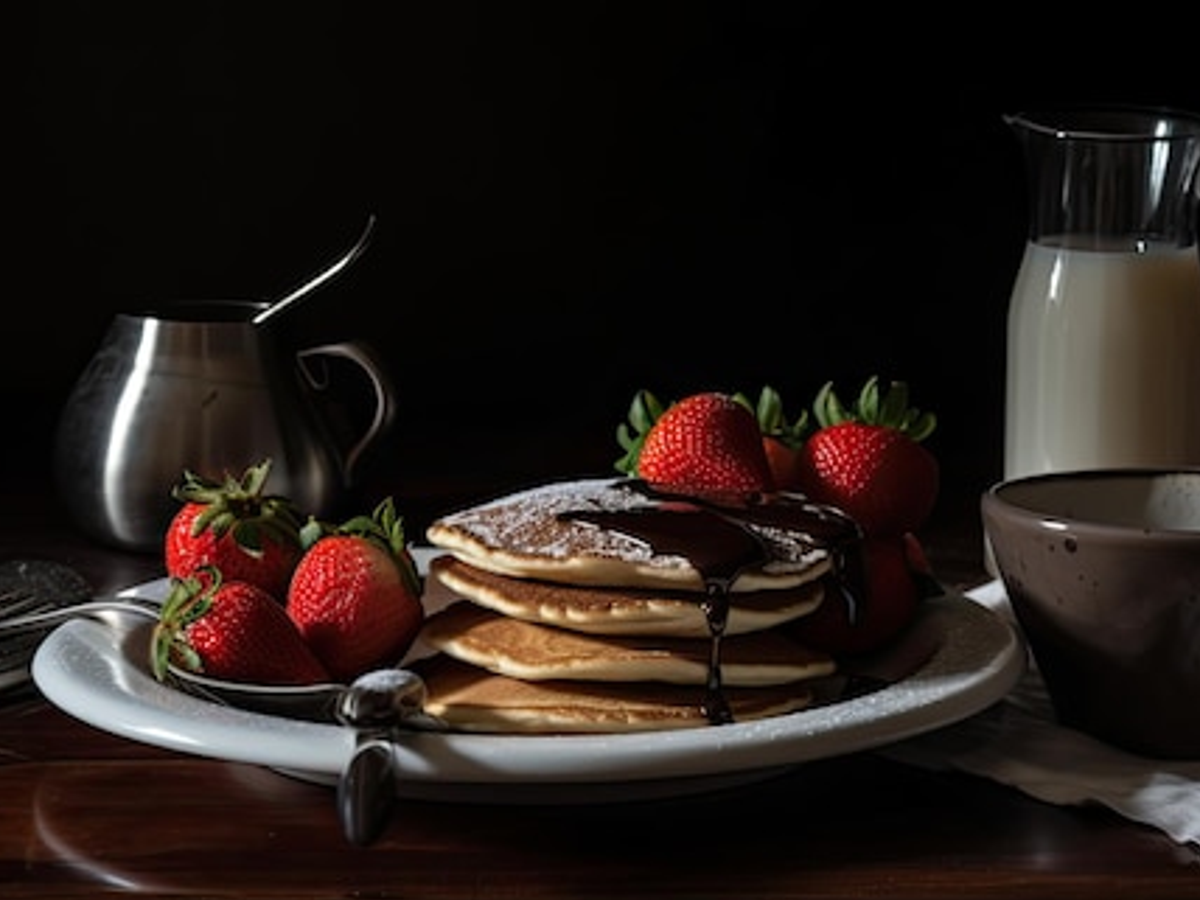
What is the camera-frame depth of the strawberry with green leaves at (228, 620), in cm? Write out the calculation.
Opposite edges: (150, 664), (327, 674)
Real size across the view ~ 5.0 cm
Apparent size = sqrt((327 - 150)**2 + (674 - 664)**2) = 177 px
Focal length ~ 4110 px
Distance = focal length * real size / apparent size = 4110 * 5.0 / 177 = 116.1 cm
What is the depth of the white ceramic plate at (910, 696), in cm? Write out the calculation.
Opposite edges: (57, 708), (1025, 671)
Real size across the view ~ 25.7 cm
Apparent size = sqrt((1025 - 57)**2 + (708 - 671)**2) = 969 px
Distance = focal length * real size / apparent size = 4110 * 25.7 / 969 = 109.0 cm
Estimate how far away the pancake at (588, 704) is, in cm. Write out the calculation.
Opposite edges: (414, 671), (812, 704)
Real size across the view ~ 10.9 cm
Apparent size = sqrt((812 - 414)**2 + (704 - 671)**2) = 399 px
Distance = focal length * real size / apparent size = 4110 * 10.9 / 399 = 112.3 cm
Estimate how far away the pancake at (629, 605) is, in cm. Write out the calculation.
Opposite edges: (430, 578), (818, 607)
Real size across the view ~ 10.7 cm
Apparent size = sqrt((818 - 430)**2 + (607 - 578)**2) = 389 px
Distance = focal length * real size / apparent size = 4110 * 10.7 / 389 = 113.1 cm
